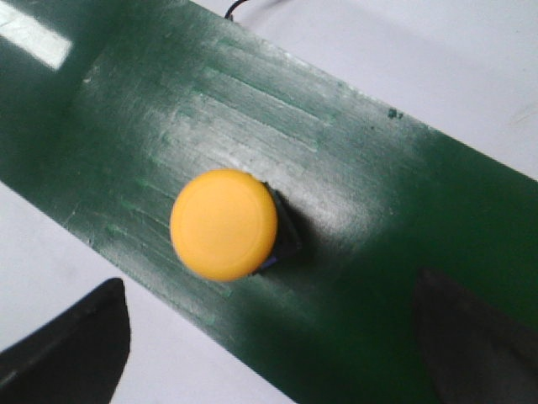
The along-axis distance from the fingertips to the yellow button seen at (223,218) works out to 2.8 centimeters.
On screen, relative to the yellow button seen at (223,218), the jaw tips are lower.
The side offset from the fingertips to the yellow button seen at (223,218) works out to 1.8 centimeters to the left.
